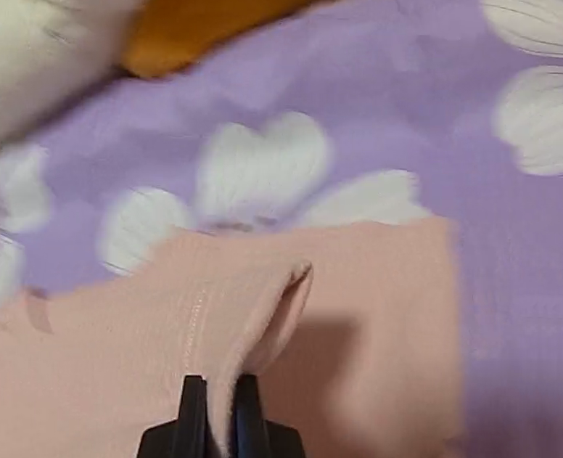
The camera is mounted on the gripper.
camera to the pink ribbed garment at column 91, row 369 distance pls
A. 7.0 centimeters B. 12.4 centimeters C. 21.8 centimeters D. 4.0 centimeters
C. 21.8 centimeters
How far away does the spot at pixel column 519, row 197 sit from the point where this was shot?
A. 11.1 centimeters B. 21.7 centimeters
B. 21.7 centimeters
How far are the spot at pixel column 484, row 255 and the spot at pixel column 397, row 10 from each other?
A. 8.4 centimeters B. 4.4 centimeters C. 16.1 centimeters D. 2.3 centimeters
C. 16.1 centimeters
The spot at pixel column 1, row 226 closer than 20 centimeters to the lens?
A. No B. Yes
A. No
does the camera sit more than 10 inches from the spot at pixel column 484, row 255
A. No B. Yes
A. No
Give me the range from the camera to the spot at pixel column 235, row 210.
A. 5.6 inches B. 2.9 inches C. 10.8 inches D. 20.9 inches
C. 10.8 inches
